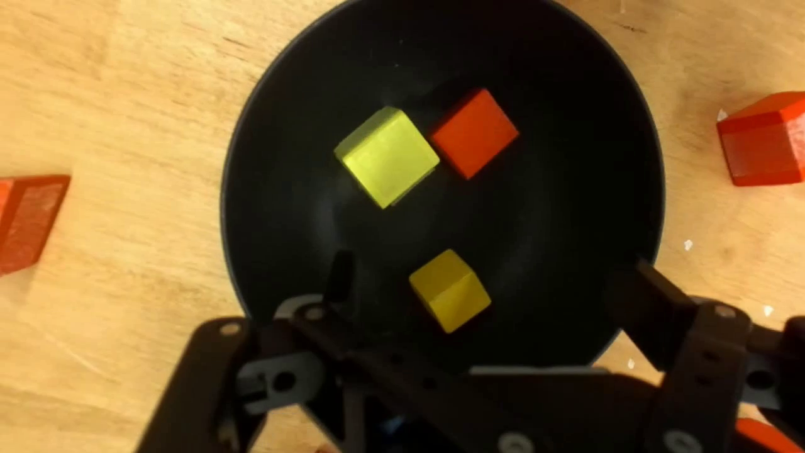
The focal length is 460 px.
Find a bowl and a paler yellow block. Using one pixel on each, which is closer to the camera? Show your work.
Bowl: at (565, 195), depth ≈ 22.7 cm
Paler yellow block: at (389, 160), depth ≈ 19.9 cm
Comparison: 19.9 < 22.7
Closer: paler yellow block
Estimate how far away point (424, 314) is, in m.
0.24
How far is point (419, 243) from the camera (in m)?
0.24
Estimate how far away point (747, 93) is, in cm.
25.4
